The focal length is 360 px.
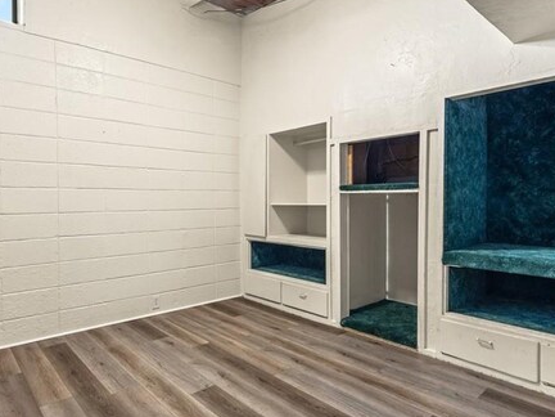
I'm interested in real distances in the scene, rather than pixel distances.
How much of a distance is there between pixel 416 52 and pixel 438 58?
0.63 ft

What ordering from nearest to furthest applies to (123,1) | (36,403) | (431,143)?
(36,403) < (431,143) < (123,1)

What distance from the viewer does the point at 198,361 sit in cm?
269

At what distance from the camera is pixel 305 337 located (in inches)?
126

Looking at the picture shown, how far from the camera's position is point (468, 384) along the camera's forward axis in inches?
98.2

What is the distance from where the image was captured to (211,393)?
7.39 feet

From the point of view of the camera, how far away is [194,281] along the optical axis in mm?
4091

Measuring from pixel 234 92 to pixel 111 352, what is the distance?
319cm

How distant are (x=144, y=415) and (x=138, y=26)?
3477 mm

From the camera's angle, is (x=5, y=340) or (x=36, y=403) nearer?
(x=36, y=403)

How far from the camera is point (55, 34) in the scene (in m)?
3.00

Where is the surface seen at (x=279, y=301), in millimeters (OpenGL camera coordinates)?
(-1, -1024, -4016)

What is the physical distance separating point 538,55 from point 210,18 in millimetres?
3244

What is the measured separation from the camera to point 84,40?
3172mm

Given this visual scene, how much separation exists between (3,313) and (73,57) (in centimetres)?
231

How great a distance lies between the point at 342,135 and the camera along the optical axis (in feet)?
11.4

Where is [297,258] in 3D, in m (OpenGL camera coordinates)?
(0.22, -0.62, -4.57)

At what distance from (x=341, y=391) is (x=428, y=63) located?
249cm

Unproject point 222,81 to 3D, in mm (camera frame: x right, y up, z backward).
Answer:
(-684, 1545, -4330)

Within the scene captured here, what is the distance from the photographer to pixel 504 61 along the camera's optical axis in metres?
2.60

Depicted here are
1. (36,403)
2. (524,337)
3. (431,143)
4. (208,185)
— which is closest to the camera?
(36,403)

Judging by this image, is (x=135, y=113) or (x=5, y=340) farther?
(x=135, y=113)
